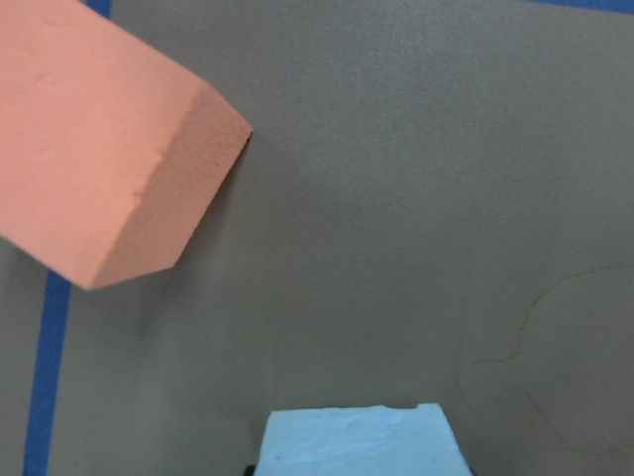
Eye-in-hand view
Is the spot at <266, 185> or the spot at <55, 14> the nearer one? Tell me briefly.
The spot at <55, 14> is closer.
